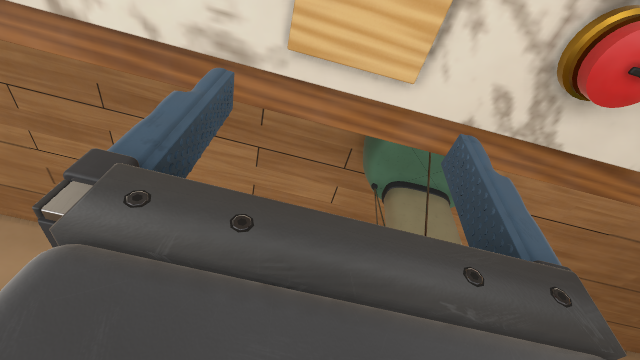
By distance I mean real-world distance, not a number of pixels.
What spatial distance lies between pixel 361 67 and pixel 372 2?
56mm

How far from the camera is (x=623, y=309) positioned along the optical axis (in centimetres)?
209.9

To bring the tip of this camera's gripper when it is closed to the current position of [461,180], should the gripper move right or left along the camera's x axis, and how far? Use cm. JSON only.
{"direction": "right", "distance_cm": 5.1}

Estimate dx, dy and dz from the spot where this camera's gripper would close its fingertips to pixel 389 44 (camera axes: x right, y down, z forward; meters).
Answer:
(0.052, -0.096, 0.128)

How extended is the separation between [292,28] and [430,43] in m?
0.13

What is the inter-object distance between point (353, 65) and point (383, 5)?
0.184 feet

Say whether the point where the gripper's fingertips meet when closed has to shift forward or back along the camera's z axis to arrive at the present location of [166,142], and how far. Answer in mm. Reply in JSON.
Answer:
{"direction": "back", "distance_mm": 57}

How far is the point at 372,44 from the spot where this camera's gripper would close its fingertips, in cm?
16.5

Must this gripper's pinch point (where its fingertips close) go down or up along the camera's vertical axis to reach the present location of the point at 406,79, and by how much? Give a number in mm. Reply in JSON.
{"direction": "up", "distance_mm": 70}

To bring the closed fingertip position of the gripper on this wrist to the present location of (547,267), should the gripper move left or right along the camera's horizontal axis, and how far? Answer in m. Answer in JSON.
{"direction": "right", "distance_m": 0.042}

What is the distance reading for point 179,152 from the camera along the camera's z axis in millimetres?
97

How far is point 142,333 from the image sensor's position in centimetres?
4.2

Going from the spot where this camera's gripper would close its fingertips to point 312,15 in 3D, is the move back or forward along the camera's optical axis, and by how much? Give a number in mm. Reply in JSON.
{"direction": "forward", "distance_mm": 119}

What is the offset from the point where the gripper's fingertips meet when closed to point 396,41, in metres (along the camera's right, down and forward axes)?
(0.058, -0.097, 0.126)

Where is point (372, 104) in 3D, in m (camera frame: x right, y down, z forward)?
(0.059, -0.084, 0.336)

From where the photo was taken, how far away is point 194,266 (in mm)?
53

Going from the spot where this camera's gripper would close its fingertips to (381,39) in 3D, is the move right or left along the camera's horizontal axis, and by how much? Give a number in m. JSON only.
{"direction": "right", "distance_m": 0.044}

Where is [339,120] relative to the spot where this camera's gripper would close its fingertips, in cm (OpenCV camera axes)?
(1.0, -4.1, 20.4)

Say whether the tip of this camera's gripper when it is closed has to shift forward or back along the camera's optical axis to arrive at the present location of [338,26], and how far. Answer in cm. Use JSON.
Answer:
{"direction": "forward", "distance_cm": 12.2}

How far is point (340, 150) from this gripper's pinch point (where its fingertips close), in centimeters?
132.6
